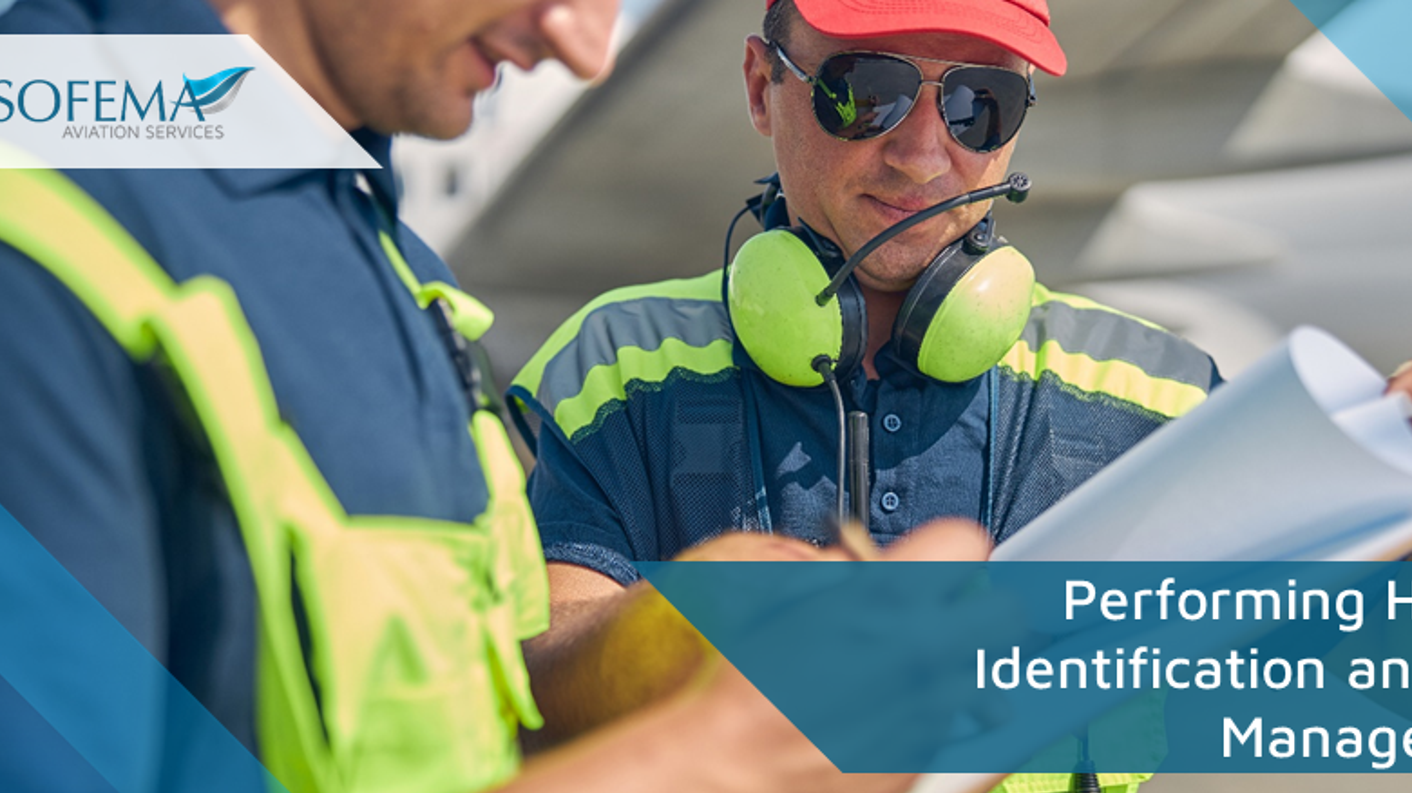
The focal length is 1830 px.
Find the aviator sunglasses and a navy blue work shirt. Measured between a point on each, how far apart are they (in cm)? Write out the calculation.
Aviator sunglasses: pixel (896, 91), depth ≈ 112.7 cm
Navy blue work shirt: pixel (772, 442), depth ≈ 117.3 cm
Offset across the image ≈ 23.1 cm
Depth offset = 117.3 − 112.7 = 4.6 cm
Total distance = √(offset across the image² + depth offset²) = √(23.1² + 4.6²) = 23.6 cm
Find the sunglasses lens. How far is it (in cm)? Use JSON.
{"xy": [864, 95], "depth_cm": 112.9}
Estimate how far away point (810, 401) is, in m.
1.171
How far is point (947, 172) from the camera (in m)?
1.147
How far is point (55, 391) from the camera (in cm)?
60.0
